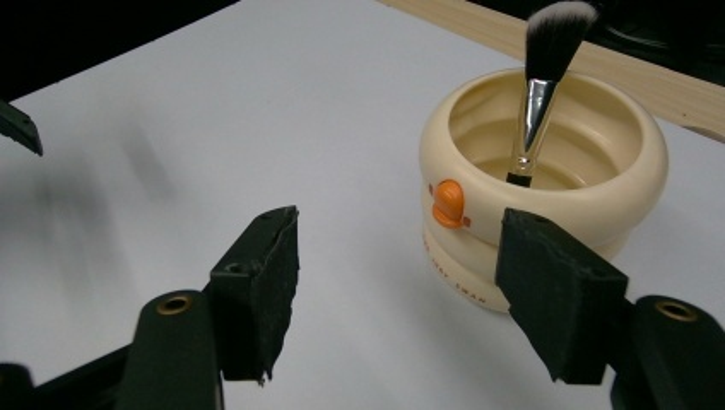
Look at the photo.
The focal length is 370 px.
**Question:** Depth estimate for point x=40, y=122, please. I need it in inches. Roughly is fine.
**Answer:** roughly 16 in

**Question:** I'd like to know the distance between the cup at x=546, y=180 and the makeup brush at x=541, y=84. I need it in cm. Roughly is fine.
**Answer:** roughly 7 cm

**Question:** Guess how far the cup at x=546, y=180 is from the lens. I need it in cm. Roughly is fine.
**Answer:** roughly 23 cm

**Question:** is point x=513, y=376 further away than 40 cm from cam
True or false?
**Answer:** false

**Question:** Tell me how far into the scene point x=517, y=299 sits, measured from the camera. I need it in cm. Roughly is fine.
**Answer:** roughly 9 cm

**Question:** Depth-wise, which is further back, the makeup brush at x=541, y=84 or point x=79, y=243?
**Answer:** point x=79, y=243

